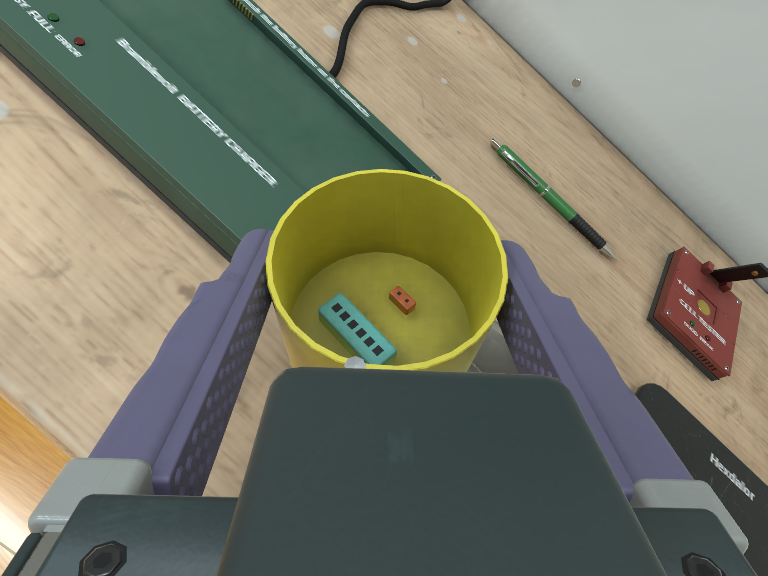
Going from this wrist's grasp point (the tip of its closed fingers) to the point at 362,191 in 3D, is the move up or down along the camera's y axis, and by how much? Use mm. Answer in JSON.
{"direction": "up", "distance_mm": 21}

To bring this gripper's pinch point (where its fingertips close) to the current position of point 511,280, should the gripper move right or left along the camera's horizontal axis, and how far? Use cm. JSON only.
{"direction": "right", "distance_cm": 3.6}

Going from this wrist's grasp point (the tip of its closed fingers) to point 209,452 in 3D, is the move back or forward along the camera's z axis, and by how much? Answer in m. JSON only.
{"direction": "back", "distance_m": 0.073}

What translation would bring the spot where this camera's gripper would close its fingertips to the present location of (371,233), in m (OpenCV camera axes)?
(-0.005, -0.010, 0.013)

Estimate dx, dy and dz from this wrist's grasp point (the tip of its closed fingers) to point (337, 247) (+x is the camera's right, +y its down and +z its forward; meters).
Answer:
(-0.017, -0.005, 0.013)

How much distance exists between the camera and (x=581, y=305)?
0.36m

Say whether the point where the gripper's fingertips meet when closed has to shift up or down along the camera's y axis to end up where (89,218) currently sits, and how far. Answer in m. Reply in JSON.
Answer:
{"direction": "up", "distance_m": 0.023}

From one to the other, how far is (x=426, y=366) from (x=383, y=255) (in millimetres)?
77

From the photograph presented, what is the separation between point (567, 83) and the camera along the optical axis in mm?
470

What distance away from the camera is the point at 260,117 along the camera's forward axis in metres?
0.28

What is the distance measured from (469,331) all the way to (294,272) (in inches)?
2.58

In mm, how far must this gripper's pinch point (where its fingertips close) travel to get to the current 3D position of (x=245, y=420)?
113

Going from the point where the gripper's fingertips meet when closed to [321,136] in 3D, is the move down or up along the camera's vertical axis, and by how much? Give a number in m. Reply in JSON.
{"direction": "up", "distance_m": 0.080}

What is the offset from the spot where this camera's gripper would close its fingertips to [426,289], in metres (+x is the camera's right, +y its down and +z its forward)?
(0.016, 0.011, 0.016)

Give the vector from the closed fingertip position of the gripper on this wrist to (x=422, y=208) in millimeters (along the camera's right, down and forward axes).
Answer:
(13, -16, -3)

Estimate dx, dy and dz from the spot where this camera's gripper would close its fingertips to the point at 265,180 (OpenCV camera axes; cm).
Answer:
(-6.1, -4.5, 8.6)

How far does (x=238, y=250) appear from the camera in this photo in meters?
0.15

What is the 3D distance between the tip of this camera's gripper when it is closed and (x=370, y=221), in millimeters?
16

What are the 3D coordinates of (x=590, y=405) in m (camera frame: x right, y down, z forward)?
(0.040, 0.023, 0.096)

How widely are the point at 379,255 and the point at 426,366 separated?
7.8 centimetres
